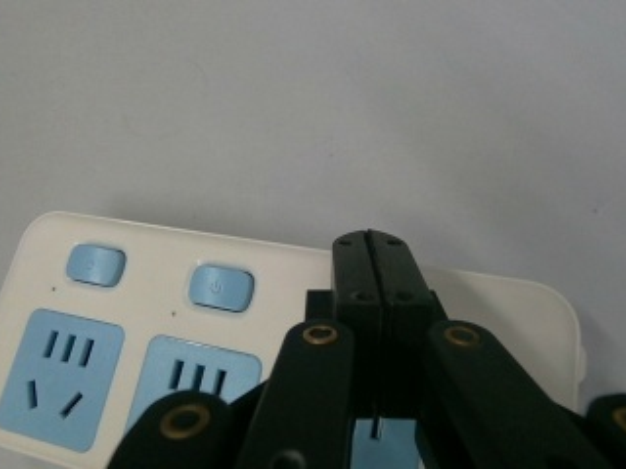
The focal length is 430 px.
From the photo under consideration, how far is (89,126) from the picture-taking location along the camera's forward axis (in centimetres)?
18.4

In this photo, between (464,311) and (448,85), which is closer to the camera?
(464,311)

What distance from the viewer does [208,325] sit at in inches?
4.58

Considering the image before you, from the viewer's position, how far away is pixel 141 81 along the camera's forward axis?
0.184 metres

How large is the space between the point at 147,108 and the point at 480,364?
16.7cm

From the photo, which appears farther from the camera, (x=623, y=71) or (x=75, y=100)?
(x=75, y=100)

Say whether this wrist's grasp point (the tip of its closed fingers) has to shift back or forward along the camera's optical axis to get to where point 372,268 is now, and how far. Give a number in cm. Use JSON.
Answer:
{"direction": "back", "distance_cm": 2.7}

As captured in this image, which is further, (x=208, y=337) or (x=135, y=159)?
(x=135, y=159)

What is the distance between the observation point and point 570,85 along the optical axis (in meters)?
0.141

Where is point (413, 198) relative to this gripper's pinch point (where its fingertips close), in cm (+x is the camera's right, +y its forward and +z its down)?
(2.3, 3.1, -1.9)

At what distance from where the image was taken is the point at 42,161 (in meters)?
0.185

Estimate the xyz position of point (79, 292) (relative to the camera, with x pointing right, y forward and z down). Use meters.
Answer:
(-0.070, 0.128, 0.017)

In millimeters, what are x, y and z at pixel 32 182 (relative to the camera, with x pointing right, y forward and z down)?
(-120, 183, -22)

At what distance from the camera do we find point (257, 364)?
11.0cm

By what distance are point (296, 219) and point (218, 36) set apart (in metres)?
0.092

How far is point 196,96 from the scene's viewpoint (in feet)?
0.575

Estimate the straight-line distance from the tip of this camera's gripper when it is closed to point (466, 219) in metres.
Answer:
0.047

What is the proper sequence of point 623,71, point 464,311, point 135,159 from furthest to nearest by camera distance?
point 135,159
point 623,71
point 464,311

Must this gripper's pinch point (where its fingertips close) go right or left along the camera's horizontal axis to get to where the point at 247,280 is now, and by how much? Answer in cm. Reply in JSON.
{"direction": "left", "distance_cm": 2.9}

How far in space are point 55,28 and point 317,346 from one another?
220 millimetres

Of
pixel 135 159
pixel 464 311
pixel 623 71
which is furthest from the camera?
pixel 135 159

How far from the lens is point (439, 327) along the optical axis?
72 mm

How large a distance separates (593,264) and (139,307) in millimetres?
134

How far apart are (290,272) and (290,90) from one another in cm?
8.3

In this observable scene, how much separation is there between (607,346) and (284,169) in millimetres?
116

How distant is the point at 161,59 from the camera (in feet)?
0.608

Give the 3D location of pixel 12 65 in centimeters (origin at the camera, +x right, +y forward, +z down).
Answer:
(-14.4, 20.6, -8.1)
